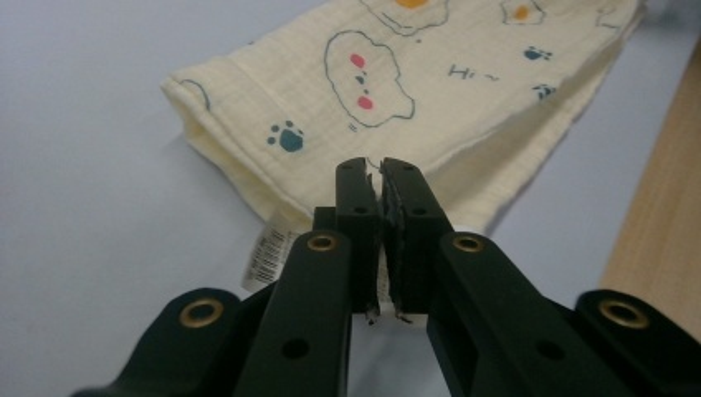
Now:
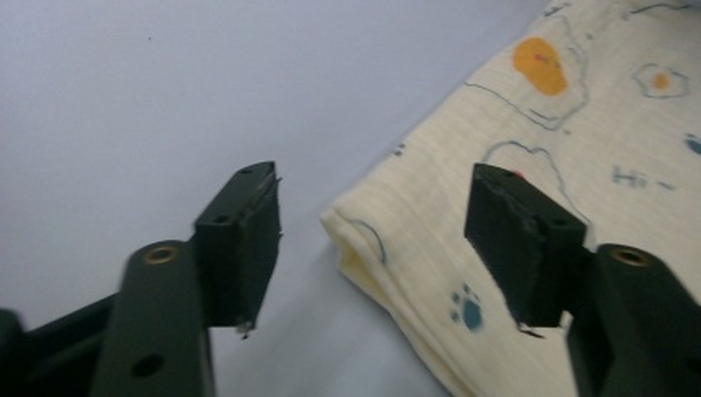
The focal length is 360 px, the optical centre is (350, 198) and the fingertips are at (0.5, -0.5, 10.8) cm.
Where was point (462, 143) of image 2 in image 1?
[312, 27]
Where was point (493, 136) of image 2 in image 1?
[343, 24]
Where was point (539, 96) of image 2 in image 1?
[394, 5]
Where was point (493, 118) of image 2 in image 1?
[346, 11]
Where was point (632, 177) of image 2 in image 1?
[465, 72]
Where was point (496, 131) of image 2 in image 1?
[347, 21]
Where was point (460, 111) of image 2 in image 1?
[318, 6]
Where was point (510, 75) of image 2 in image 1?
out of view
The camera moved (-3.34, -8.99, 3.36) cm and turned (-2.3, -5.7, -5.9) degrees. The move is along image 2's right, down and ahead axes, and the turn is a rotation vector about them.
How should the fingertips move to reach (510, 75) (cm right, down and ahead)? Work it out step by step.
Same point in image 1: out of view, so can't triangulate
Depth by eye ≈ 19.2 cm
Right of the camera = (x - centre x) · depth / focal length = (510 - 350) · 19.2 / 360 = 8.5 cm
Down from the camera = (y - centre y) · depth / focal length = (75 - 198) · 19.2 / 360 = -6.6 cm
From the fingertips = (right, down, depth) - fingertips = (8.5, -6.6, 19.2) - (0.5, -0.5, 10.8) = (8.0, -6.1, 8.4) cm
Between the fingers? no
